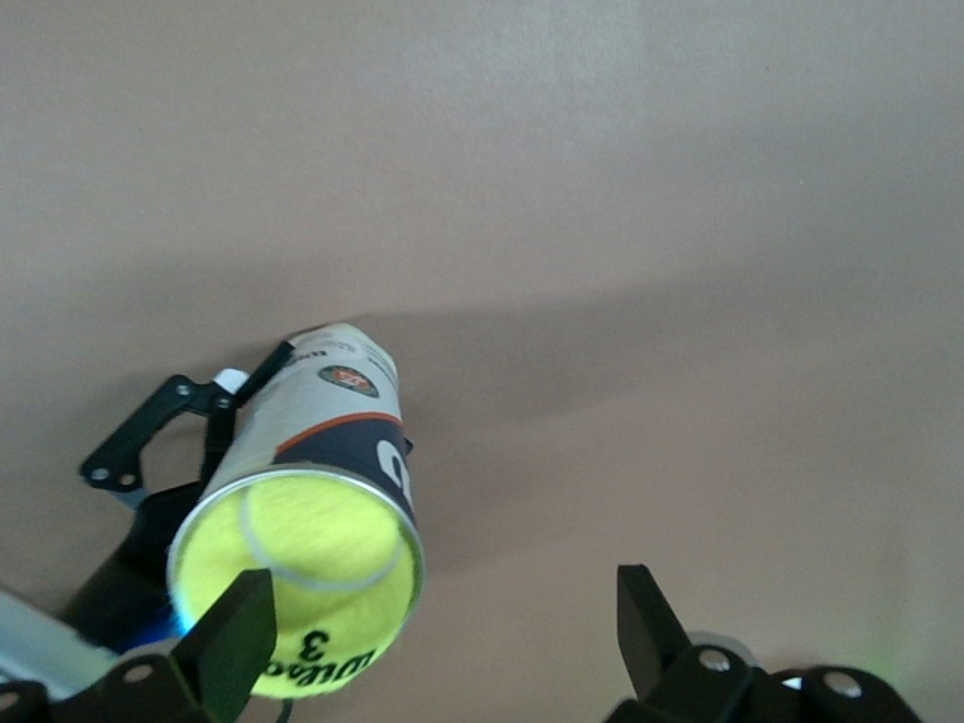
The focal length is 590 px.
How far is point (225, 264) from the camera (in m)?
0.337
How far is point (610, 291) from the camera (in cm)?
39.0
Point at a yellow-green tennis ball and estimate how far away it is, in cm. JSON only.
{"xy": [333, 546], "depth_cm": 18.1}
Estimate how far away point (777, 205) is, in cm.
39.5
